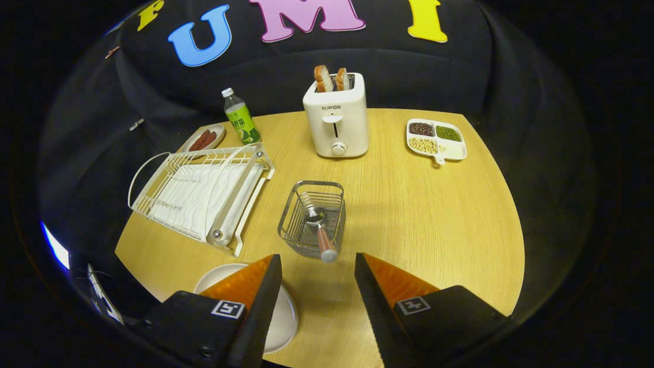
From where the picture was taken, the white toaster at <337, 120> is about 337 mm away.
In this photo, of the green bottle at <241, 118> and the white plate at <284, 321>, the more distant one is the green bottle.
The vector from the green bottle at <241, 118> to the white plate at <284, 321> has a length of 524 mm.
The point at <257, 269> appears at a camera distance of 115 mm.
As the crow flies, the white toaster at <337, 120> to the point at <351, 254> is 271 mm.
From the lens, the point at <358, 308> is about 219 mm away.
